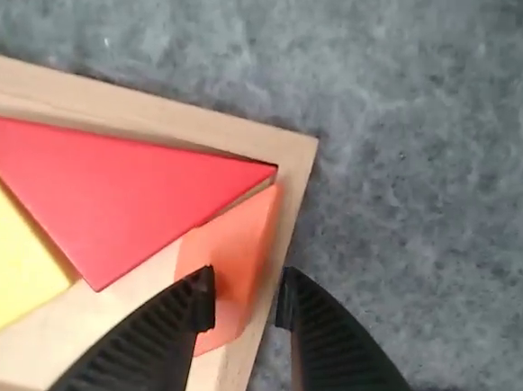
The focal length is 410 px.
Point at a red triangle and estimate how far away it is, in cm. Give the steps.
Position in the image: (111, 199)
Opposite edges: (88, 283), (113, 138)
Apparent size = sqrt((113 - 88)**2 + (283 - 138)**2) = 147 px
Physical size ~ 4.7 cm
Distance from the camera = focal length * physical size / apparent size = 410 * 4.7 / 147 = 13.1 cm
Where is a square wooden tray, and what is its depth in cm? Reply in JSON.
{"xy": [21, 359], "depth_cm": 14.6}
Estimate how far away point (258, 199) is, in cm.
11.9
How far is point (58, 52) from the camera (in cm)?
12.5
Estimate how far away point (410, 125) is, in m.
0.129
